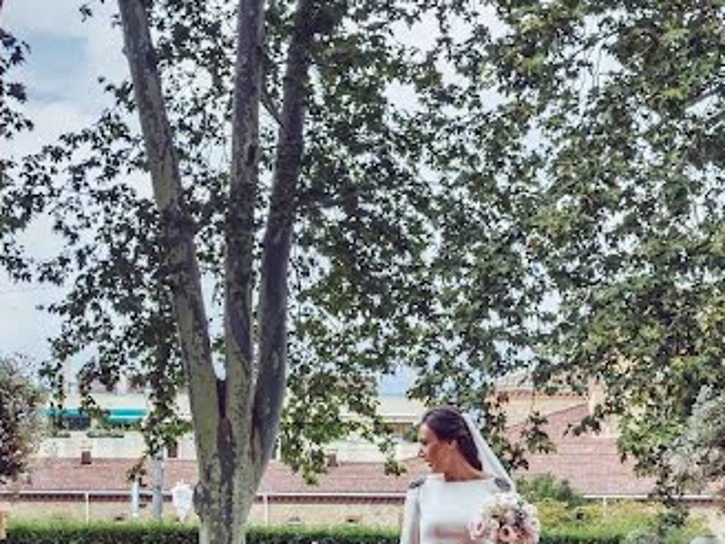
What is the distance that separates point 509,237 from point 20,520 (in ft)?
33.4

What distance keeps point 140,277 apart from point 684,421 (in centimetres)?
353

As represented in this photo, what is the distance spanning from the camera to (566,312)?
16564 millimetres

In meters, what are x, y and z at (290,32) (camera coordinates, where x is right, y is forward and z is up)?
(-0.45, 16.25, 1.51)

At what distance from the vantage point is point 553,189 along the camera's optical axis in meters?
16.4

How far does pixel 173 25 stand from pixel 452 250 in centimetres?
231

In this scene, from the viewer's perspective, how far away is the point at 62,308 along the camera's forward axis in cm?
1639

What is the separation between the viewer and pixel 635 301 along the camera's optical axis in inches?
636

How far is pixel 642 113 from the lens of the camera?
16.3 metres

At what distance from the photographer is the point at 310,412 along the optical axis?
16641 millimetres

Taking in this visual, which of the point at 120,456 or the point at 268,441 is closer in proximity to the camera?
the point at 268,441

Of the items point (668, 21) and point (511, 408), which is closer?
point (668, 21)

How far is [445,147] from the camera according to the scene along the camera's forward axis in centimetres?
1665

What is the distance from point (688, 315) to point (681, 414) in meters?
0.63

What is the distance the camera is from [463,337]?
54.0ft

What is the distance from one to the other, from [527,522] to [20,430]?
9.31 m

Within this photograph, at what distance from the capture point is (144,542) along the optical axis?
82.8 feet

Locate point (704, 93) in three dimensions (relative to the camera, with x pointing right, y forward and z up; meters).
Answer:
(2.14, 15.98, 1.12)

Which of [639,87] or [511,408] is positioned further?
[511,408]

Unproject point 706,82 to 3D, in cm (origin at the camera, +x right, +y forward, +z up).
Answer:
(214, 1592, 118)

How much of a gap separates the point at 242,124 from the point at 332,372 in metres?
1.90
